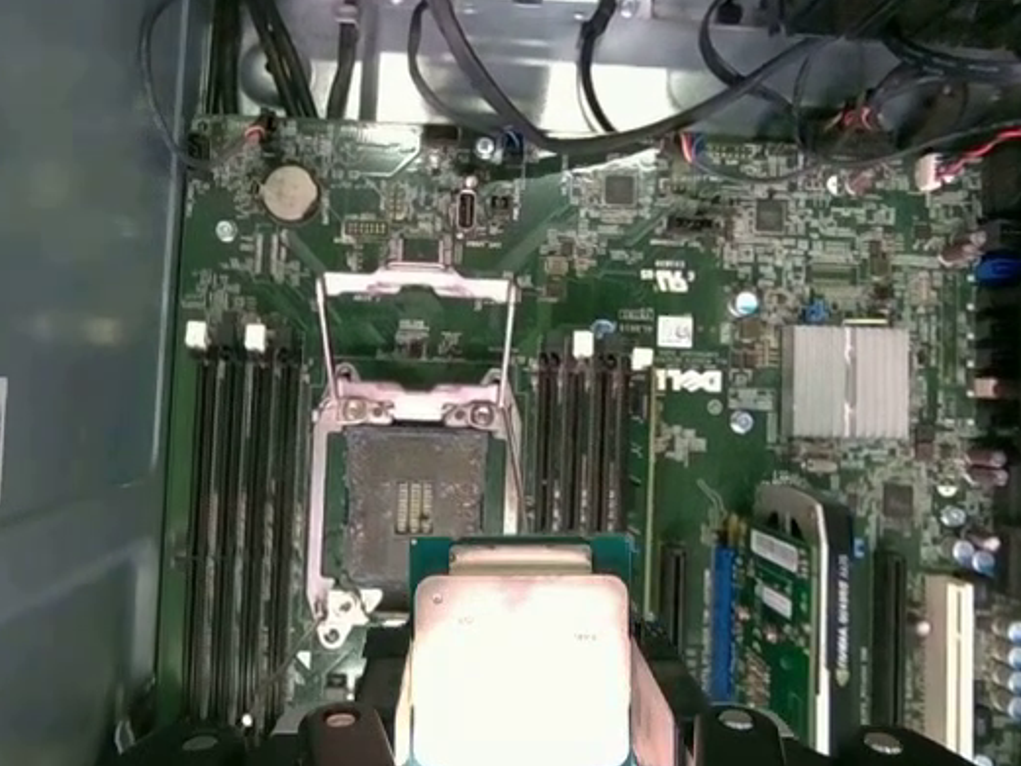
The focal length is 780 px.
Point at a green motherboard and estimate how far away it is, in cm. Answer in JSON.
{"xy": [643, 312], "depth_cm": 29.3}
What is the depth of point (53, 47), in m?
0.186
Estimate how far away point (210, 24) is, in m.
0.307
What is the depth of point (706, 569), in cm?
28.8
